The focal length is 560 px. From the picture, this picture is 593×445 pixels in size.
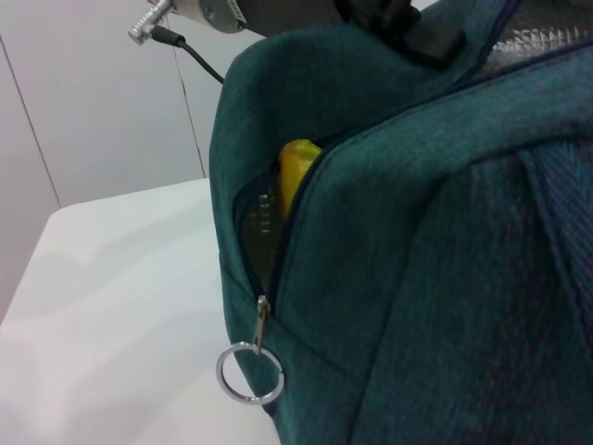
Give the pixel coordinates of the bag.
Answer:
(417, 233)

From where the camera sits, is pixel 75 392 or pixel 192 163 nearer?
pixel 75 392

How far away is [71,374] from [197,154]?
1.106 m

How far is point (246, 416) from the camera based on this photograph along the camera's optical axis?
325 millimetres

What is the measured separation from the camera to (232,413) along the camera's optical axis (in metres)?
0.329

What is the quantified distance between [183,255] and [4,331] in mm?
154

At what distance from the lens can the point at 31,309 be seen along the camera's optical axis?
458 millimetres

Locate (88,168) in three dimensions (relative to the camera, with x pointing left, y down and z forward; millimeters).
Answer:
(539, -141, 1423)

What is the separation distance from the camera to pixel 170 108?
4.533ft

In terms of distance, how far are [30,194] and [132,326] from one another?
1.175 metres

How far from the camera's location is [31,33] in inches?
50.17

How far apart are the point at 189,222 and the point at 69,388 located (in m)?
0.245

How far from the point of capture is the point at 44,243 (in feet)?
1.871

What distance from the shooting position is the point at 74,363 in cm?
38.7

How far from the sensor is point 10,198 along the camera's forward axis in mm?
1439

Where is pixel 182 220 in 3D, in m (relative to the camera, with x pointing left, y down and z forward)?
(0.126, -0.004, 0.589)

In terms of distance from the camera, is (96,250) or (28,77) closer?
(96,250)

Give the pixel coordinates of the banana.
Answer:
(296, 172)

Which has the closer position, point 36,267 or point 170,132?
point 36,267
